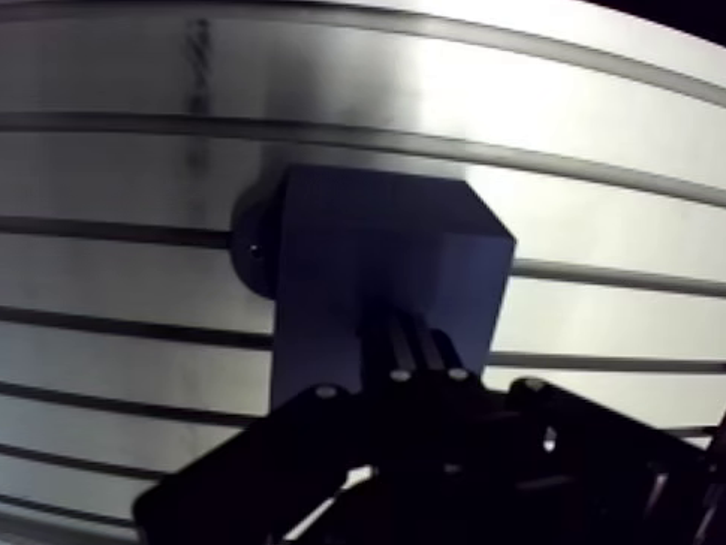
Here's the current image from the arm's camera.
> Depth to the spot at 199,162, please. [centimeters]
Around 22.9 cm
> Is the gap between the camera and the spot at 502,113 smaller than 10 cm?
No
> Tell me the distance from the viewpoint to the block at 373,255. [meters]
Around 0.177 m
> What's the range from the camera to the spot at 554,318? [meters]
Around 0.274 m
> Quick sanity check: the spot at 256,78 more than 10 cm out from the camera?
Yes
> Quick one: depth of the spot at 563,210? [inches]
Around 9.9 in
